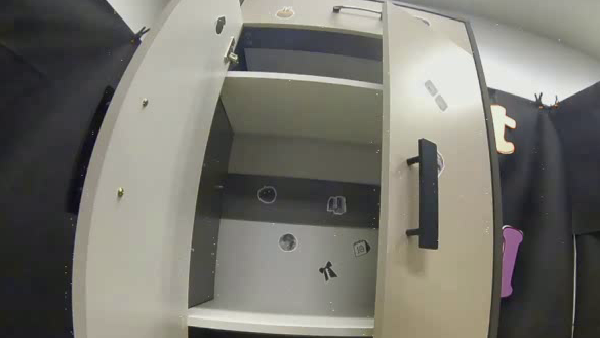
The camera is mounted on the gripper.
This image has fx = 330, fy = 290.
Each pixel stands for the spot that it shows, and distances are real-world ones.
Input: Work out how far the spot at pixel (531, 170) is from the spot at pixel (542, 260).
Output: Best guess: 40.5 cm.
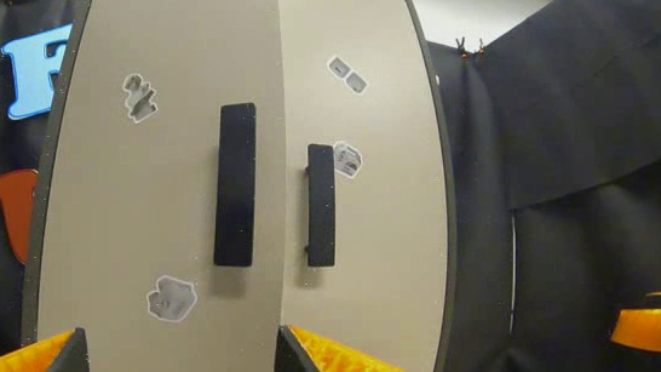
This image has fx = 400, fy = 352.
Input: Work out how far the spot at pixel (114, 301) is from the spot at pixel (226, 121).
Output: Best guess: 21.3 cm.
